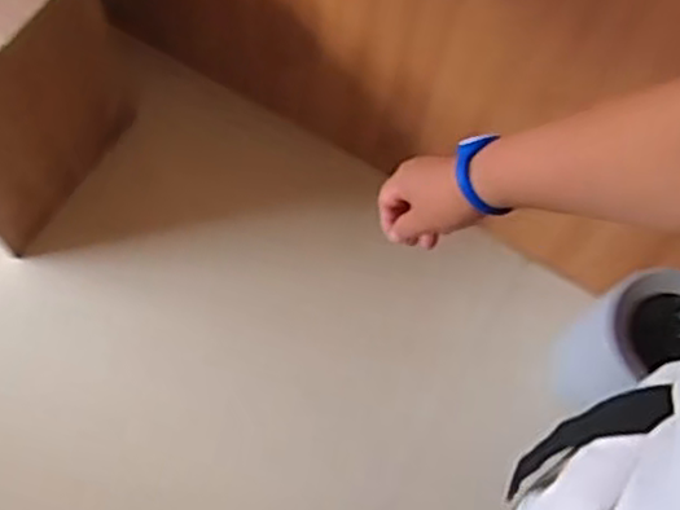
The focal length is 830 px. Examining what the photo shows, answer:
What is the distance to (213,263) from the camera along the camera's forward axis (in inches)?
57.85

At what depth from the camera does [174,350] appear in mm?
1467

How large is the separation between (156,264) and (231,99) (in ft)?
1.082

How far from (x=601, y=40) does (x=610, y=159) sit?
49.5 cm

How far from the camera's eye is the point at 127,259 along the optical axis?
1444 mm

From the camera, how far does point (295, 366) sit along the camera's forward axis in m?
1.501

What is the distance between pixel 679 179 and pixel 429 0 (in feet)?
2.095

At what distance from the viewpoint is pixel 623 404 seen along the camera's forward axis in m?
0.502

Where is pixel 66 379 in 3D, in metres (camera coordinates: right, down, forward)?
(-0.471, 0.212, 1.411)

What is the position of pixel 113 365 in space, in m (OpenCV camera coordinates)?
(-0.398, 0.189, 1.441)

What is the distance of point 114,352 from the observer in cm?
144.1

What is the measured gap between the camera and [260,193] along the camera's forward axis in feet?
5.244

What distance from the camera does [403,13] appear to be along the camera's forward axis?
1093mm

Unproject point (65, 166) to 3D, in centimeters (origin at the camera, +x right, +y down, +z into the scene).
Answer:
(-46.9, -15.0, 135.7)

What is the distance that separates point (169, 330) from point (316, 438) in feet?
1.032

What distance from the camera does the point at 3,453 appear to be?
1.361m

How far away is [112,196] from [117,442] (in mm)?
422
